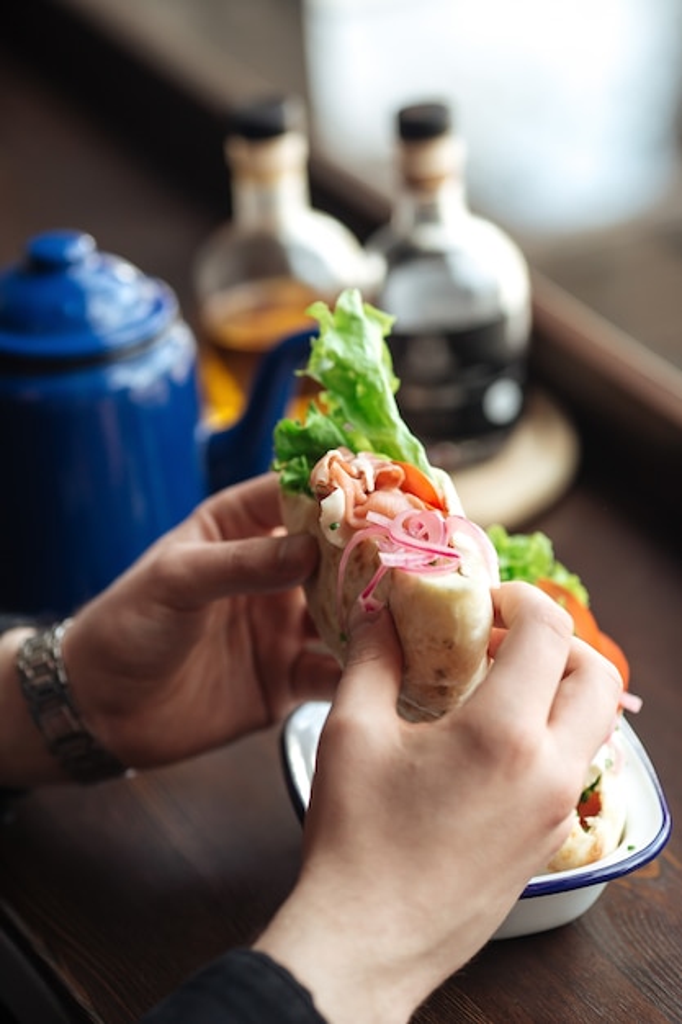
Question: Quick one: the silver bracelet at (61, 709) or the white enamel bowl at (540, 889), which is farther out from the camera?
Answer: The silver bracelet.

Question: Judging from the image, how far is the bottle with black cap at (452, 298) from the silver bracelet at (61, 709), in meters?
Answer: Around 0.390 m.

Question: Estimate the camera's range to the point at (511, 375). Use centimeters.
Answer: Around 125.7 cm.

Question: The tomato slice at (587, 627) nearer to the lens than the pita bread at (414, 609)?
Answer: No.

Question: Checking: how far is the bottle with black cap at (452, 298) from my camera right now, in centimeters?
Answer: Around 123.8 cm.

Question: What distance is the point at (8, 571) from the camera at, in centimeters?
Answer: Around 114.9 cm.

